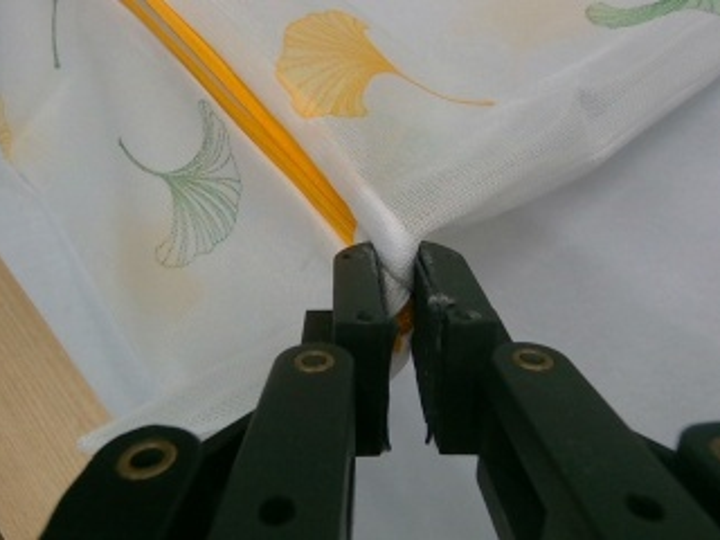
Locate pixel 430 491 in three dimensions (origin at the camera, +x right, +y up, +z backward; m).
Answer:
(0.021, -0.067, -0.146)

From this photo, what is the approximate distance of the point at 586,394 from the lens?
6.3 centimetres

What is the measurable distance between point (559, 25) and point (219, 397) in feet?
0.60

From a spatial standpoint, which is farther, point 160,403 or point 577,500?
point 160,403

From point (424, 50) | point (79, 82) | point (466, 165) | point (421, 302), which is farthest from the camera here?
point (79, 82)

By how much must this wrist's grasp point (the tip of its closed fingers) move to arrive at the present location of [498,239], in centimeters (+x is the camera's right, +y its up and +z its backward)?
(3.6, 1.7, -5.1)

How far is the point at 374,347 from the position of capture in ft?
0.26

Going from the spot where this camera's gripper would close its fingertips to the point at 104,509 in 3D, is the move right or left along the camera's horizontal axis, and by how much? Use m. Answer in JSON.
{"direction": "left", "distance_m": 0.037}

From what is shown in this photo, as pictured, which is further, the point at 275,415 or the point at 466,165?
the point at 466,165

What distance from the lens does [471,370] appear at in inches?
3.00

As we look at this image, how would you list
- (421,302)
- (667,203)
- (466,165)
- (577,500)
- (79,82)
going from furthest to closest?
(79,82), (667,203), (466,165), (421,302), (577,500)

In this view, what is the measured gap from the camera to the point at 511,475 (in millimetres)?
66

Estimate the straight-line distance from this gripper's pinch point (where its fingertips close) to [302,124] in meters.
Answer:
0.06

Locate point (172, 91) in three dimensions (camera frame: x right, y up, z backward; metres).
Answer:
(-0.077, 0.073, -0.200)

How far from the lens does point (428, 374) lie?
8.4 centimetres

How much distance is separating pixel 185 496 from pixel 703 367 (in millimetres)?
146

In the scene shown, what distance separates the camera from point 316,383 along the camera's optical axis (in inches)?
2.64

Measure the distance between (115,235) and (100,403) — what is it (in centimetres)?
6.8

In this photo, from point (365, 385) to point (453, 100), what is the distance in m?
0.13

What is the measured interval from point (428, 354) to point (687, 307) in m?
0.10

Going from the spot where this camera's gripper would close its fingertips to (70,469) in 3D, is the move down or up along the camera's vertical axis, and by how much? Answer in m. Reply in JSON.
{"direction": "down", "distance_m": 0.072}

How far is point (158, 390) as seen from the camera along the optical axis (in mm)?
177

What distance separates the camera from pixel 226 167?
18.6cm

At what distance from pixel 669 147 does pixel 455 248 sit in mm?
78

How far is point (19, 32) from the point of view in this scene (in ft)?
0.80

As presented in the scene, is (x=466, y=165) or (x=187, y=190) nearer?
(x=466, y=165)

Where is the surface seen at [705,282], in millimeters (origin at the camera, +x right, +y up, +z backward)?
(104, -4, -146)
